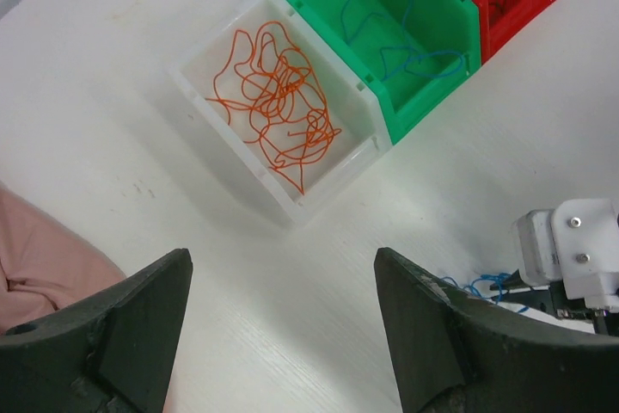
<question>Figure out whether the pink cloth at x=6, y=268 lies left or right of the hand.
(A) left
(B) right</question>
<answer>(A)</answer>
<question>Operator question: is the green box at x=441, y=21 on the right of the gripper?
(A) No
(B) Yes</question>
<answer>(B)</answer>
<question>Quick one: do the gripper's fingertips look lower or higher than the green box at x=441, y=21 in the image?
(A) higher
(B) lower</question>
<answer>(B)</answer>
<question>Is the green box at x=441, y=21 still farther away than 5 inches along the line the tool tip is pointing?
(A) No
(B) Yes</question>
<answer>(B)</answer>
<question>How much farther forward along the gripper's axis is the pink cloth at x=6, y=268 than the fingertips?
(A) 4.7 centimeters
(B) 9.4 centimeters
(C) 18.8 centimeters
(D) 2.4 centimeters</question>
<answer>(B)</answer>
